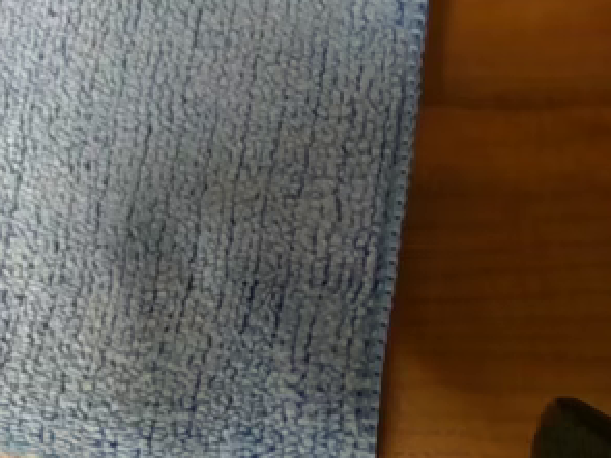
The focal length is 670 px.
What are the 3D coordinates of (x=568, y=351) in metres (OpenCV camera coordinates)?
(0.051, 0.024, 0.142)

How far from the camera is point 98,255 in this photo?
15.2 centimetres

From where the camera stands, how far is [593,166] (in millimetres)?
144

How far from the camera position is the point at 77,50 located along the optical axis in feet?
0.51

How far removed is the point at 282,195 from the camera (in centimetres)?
14.9

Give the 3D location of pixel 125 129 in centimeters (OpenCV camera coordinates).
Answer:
(-4.2, -2.3, 15.3)

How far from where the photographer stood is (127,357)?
15.0cm

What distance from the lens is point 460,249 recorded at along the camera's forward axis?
146 mm

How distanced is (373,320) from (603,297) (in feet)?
0.15

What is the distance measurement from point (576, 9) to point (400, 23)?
36 mm

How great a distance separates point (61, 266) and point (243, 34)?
69 mm

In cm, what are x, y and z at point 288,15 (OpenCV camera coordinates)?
(-0.4, -4.9, 15.2)

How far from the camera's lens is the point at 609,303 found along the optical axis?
0.14 m

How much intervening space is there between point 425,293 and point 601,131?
48 millimetres

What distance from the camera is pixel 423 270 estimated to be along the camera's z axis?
14.6 centimetres

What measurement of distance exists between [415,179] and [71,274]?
81 mm

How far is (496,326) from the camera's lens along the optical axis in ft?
0.47

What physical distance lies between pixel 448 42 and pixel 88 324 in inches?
4.01
